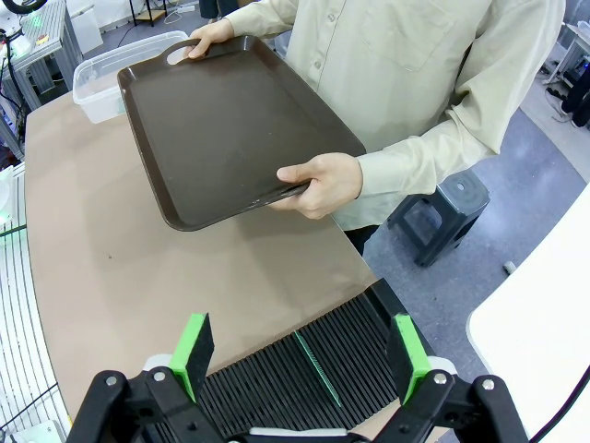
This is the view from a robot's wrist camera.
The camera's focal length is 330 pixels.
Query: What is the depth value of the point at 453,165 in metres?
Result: It's 0.45 metres away.
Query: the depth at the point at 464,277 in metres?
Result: 1.53 metres.
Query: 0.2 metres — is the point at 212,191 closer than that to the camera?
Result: No.
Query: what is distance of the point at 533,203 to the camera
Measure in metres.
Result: Estimated at 1.83 metres.
